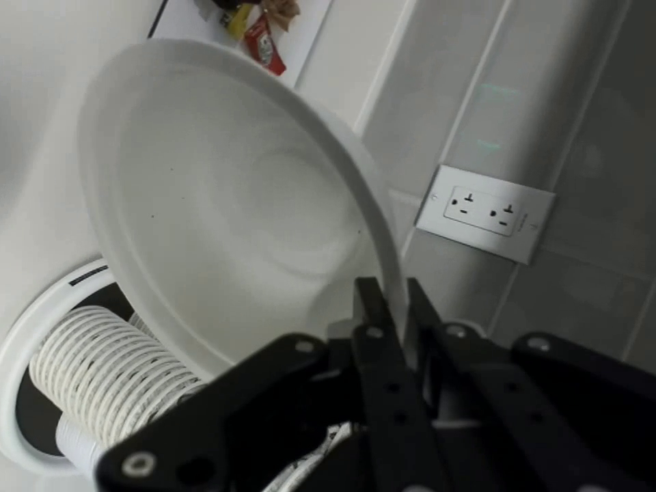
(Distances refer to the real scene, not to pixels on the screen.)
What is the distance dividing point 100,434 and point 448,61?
0.491m

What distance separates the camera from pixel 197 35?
1.480 feet

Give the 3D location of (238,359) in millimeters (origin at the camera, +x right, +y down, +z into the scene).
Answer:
(-42, 53, 232)

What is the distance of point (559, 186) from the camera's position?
47.0 centimetres

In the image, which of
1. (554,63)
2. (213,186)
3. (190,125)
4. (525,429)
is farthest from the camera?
(554,63)

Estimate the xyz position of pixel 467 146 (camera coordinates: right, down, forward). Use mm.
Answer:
(139, -100, 516)

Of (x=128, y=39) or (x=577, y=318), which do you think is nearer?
(x=128, y=39)

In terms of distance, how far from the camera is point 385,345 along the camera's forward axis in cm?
12.3

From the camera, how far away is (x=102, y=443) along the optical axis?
15.13 inches

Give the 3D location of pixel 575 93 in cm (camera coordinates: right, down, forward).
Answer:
(22.7, -14.1, 48.0)

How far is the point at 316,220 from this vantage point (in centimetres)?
21.9

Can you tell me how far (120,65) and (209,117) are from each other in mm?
37

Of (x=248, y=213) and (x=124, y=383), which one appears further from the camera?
(x=124, y=383)

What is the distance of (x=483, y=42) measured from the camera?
532 mm

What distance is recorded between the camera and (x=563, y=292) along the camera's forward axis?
455mm

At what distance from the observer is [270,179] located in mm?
217

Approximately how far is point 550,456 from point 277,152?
6.13 inches

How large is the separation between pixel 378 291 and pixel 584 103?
412 mm

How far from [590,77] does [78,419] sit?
1.751ft

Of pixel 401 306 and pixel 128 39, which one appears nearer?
pixel 401 306

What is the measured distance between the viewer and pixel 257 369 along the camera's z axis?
0.110 meters

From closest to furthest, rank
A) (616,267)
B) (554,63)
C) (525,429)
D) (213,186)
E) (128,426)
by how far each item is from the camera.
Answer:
(525,429)
(213,186)
(128,426)
(616,267)
(554,63)

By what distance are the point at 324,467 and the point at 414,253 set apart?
445 mm
